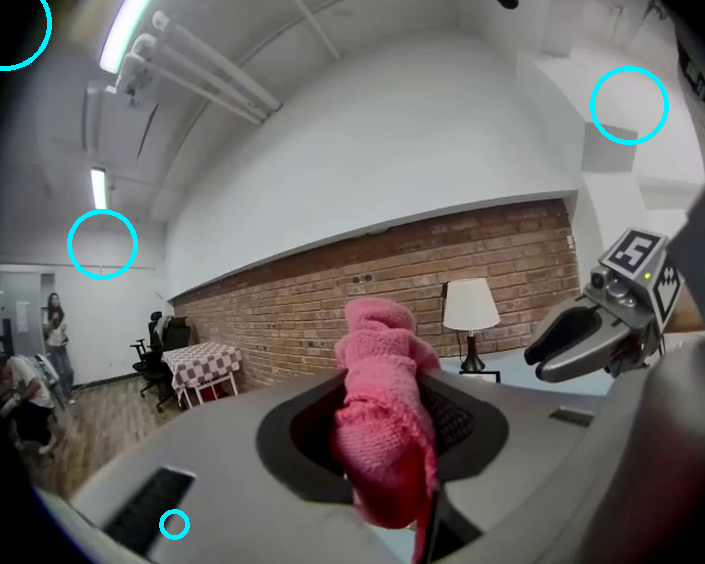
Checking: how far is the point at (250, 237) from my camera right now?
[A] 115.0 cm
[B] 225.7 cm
[A] 115.0 cm
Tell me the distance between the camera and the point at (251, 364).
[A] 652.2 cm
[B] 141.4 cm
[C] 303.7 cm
[B] 141.4 cm
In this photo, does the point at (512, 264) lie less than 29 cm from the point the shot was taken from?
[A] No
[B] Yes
[A] No
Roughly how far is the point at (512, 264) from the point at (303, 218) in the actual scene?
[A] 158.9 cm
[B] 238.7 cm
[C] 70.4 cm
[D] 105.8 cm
[D] 105.8 cm
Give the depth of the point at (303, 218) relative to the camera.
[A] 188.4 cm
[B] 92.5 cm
[B] 92.5 cm
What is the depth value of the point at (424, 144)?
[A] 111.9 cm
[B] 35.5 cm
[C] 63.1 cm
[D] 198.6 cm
[C] 63.1 cm
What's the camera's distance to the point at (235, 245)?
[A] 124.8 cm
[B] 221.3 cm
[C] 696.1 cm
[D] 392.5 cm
[A] 124.8 cm
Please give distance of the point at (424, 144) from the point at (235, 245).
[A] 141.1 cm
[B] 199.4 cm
[A] 141.1 cm
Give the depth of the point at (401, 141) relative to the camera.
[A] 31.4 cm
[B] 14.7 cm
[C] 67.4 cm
[C] 67.4 cm
